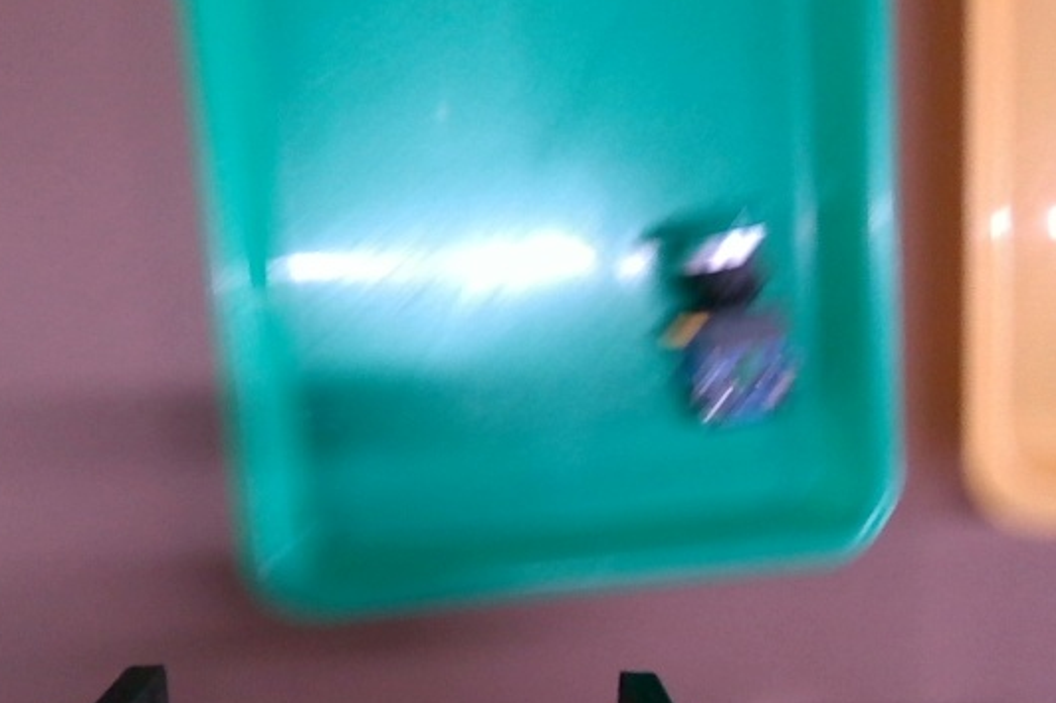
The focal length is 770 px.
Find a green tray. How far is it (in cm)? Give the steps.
Pixel: (452, 123)
Edge pixels: (212, 277), (894, 264)
Size in pixels = √((894 − 212)² + (277 − 264)²) = 682 px
Real size ≈ 25.3 cm
Depth = focal length × real size / size in pixels = 770 × 25.3 / 682 = 28.6 cm
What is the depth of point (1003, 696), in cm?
33.5
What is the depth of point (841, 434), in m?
0.308
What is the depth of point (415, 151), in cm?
29.4
